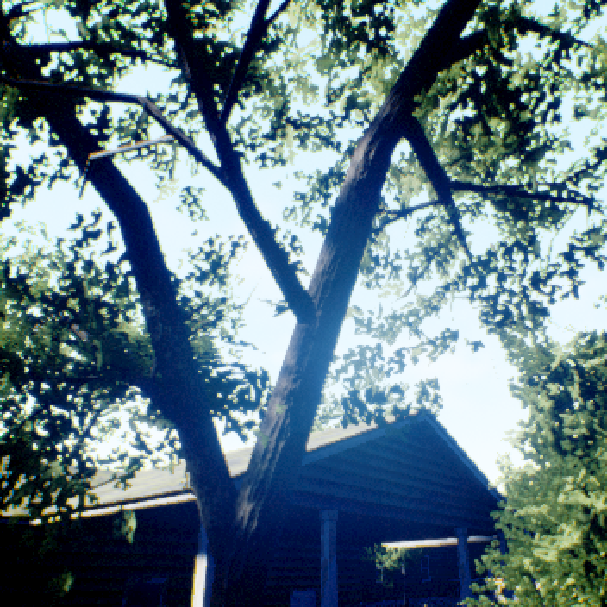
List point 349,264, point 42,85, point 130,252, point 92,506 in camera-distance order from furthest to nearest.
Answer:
point 92,506, point 130,252, point 349,264, point 42,85

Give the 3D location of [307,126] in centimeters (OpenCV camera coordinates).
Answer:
(6, -120, 400)

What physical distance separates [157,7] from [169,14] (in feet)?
5.35

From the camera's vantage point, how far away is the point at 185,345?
2377 millimetres

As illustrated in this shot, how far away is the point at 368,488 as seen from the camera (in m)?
9.93

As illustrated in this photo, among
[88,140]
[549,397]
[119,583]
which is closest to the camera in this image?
[88,140]

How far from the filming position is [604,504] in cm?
518

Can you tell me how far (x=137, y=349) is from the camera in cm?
281

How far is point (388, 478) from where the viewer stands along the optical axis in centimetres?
1053

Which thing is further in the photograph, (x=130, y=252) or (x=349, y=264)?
(x=130, y=252)

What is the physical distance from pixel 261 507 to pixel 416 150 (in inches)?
71.3

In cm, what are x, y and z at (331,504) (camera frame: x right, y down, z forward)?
(50, 342, 904)

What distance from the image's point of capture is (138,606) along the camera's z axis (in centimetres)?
2142

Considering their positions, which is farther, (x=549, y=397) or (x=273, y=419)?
(x=549, y=397)

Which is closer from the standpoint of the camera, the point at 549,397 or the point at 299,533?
the point at 549,397

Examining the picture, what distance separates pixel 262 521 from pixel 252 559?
14 centimetres

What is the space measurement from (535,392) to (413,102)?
18.9 ft

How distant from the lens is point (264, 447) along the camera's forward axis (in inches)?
79.2

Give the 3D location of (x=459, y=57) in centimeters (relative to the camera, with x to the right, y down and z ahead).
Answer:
(87, -132, 308)

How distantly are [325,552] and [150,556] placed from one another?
16.1ft

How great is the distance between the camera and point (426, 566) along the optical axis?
107ft

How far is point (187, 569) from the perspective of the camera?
12.3m

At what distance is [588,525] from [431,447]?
6.49 meters
